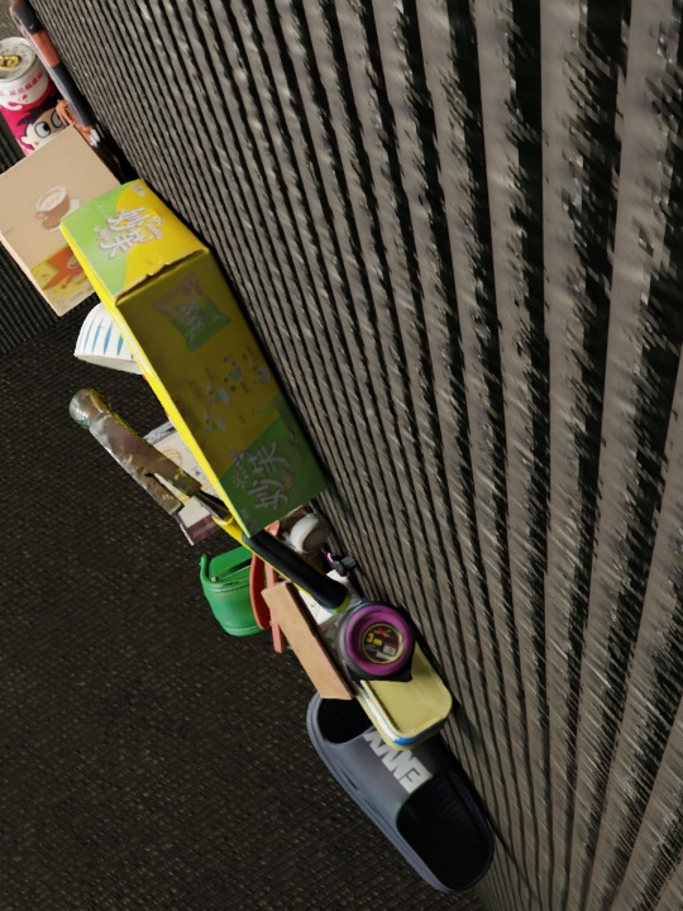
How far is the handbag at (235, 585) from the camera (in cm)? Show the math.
Edges: (222, 552), (240, 637)
Actual size ≈ 9.3 cm
Size in the image = √((240 - 222)² + (637 - 552)²) = 87 px
Focal length ≈ 1160 px
Depth = focal length · actual size / size in the image = 1160 · 9.3 / 87 = 124.0 cm
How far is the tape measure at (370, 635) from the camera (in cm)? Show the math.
Edges: (335, 640), (415, 640)
Actual size ≈ 5.7 cm
Size in the image = 415 - 335 = 80 px
Depth = focal length · actual size / size in the image = 1160 · 5.7 / 80 = 82.7 cm
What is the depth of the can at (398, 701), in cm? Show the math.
Edges: (367, 681), (409, 748)
Actual size ≈ 6.0 cm
Size in the image = √((409 - 367)² + (748 - 681)²) = 79 px
Depth = focal length · actual size / size in the image = 1160 · 6.0 / 79 = 88.1 cm
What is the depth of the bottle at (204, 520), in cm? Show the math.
Edges: (147, 433), (284, 519)
Actual size ≈ 14.1 cm
Size in the image = √((284 - 147)² + (519 - 433)²) = 162 px
Depth = focal length · actual size / size in the image = 1160 · 14.1 / 162 = 101.0 cm
